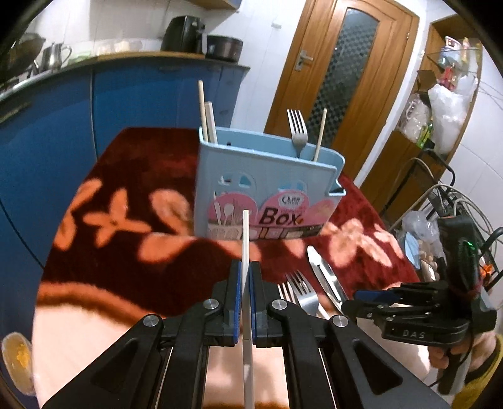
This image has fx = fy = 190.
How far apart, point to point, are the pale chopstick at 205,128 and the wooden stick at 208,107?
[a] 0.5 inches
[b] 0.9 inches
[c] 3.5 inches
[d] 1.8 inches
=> b
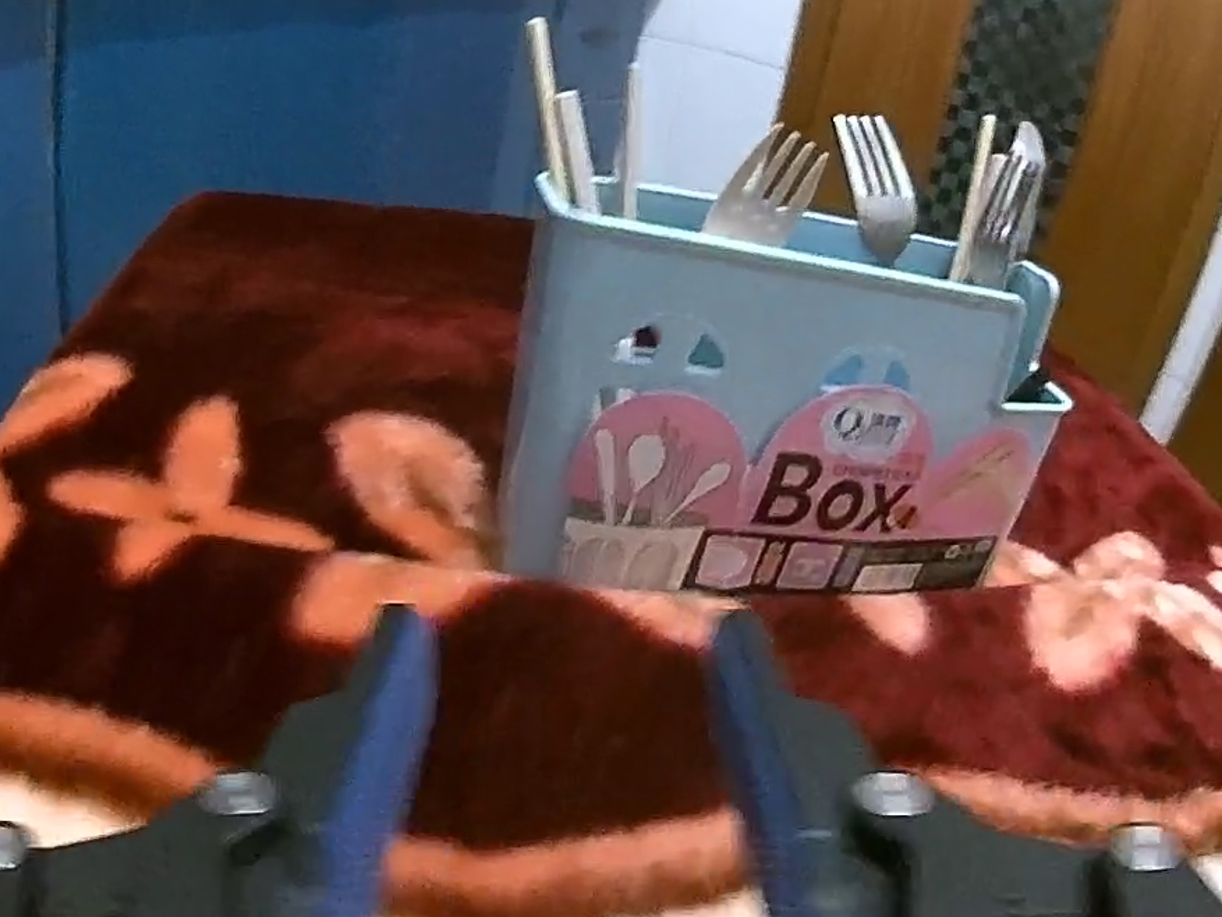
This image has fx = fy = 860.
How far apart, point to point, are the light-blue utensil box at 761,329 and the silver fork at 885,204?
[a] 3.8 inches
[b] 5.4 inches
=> a
